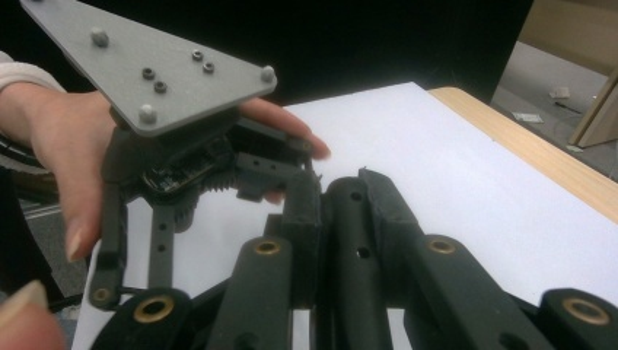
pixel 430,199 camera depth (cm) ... 35.2
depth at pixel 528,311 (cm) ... 6.5
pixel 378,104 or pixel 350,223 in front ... pixel 350,223
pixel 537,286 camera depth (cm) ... 27.0
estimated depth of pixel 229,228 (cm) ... 32.4
